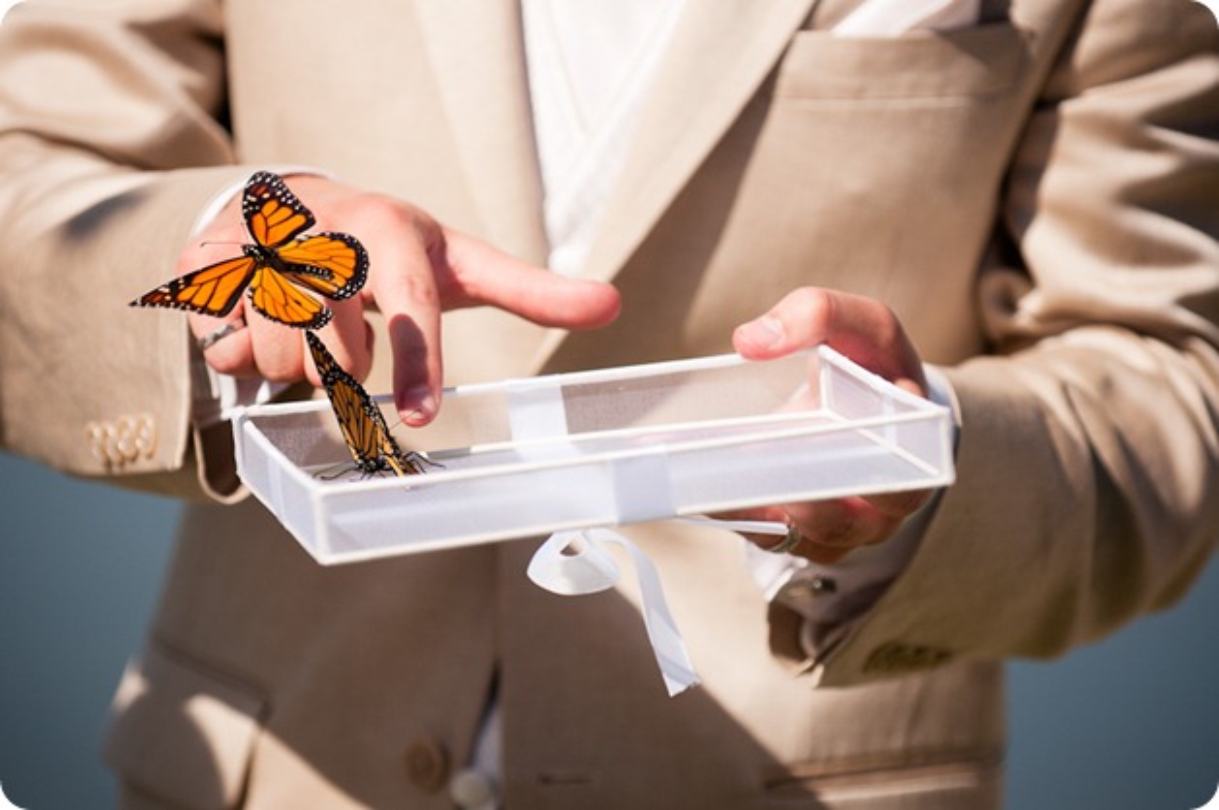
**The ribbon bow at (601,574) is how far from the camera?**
I'd say 110 centimeters.

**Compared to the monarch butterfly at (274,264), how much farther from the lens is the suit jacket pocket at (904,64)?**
The suit jacket pocket at (904,64) is 31 centimeters farther back.

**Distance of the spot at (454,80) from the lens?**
I'd estimate 132 centimeters.

